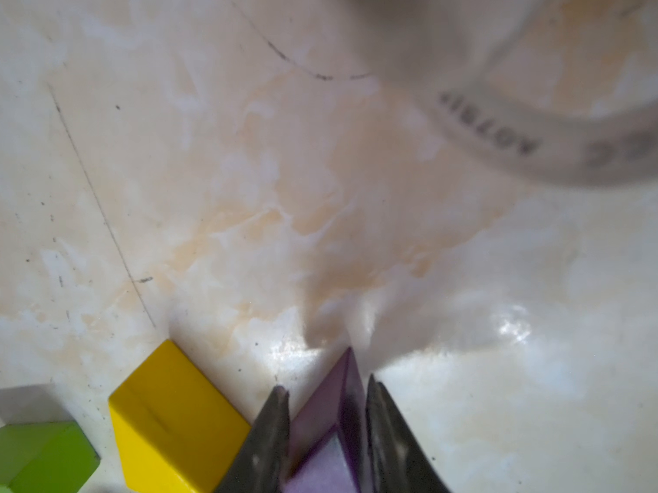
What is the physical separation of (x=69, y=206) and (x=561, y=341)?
17.2 cm

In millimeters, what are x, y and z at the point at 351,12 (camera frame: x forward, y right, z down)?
(69, 6, -53)

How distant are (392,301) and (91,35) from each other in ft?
0.387

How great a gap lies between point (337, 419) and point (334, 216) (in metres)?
0.053

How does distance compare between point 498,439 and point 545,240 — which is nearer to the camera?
point 545,240

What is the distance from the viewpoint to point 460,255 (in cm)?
8.5

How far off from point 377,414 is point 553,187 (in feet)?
0.238

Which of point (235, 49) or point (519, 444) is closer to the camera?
point (235, 49)

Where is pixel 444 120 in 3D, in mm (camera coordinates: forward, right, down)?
(74, 29, -30)

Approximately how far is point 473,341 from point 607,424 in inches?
1.94

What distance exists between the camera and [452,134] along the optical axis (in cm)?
7.4

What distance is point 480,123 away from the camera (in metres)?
0.072

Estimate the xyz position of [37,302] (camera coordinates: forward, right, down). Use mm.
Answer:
(130, -130, 23)

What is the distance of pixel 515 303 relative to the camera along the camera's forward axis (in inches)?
3.42

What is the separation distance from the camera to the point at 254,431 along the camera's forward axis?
0.075 metres

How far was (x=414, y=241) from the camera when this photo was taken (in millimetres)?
86

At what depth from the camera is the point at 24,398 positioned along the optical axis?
6.25 inches

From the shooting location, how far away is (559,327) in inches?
3.42

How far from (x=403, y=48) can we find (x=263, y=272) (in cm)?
7.4

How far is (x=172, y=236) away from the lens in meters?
0.103
